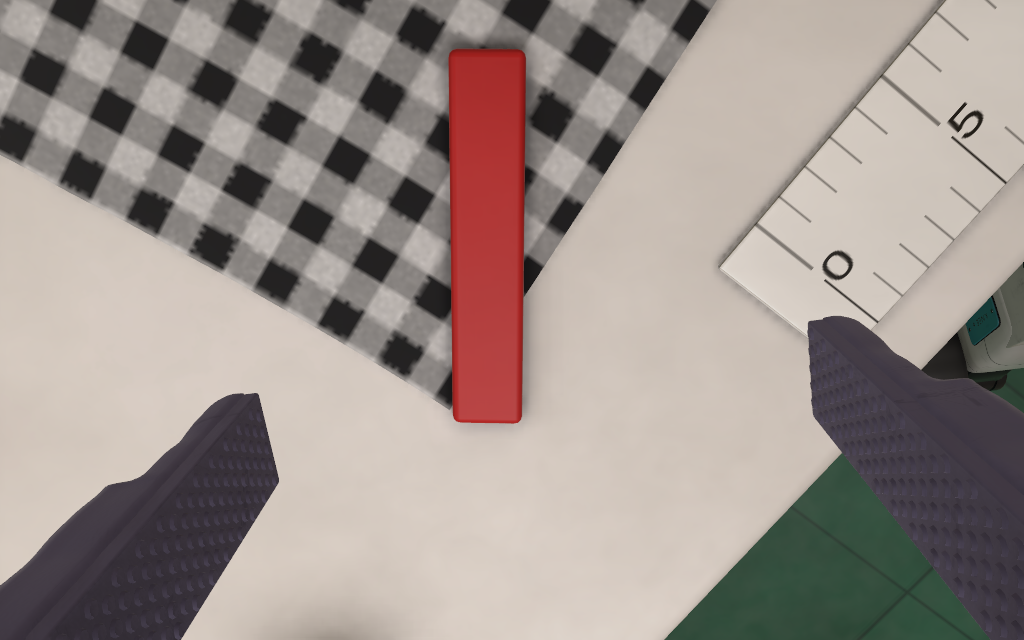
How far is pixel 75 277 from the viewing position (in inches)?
16.92

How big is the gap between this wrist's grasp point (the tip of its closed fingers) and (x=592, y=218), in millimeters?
222

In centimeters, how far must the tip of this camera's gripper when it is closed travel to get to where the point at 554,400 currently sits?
23.6

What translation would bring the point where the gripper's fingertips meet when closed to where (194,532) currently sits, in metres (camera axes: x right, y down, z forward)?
(-0.065, 0.020, -0.042)

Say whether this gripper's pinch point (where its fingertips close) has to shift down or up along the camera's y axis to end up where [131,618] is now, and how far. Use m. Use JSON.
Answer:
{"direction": "down", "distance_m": 0.028}

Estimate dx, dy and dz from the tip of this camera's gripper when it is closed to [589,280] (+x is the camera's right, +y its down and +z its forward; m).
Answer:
(0.032, -0.039, 0.217)

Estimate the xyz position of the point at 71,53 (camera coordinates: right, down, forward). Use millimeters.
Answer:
(-202, -122, 399)

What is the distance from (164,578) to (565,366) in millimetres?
299

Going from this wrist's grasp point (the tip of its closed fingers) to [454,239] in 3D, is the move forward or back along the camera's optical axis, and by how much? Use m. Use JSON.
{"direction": "forward", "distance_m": 0.204}

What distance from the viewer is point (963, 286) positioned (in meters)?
0.421

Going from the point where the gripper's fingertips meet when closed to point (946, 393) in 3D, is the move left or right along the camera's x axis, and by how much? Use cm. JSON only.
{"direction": "right", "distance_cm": 6.9}

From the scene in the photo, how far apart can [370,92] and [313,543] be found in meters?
0.238

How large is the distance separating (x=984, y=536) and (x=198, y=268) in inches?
14.97

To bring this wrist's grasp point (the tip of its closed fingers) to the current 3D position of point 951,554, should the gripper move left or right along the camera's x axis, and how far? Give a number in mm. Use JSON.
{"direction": "right", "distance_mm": 63}

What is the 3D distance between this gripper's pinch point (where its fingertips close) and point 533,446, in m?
0.246

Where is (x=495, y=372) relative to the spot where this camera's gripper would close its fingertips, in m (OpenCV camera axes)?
(-0.013, 0.006, 0.221)

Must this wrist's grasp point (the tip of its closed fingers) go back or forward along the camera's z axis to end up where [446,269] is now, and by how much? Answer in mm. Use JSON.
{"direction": "forward", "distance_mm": 216}

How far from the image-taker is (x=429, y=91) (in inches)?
15.76

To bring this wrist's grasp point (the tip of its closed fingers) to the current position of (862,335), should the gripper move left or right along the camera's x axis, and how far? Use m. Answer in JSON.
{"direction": "right", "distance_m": 0.068}

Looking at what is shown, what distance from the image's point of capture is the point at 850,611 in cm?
131.7
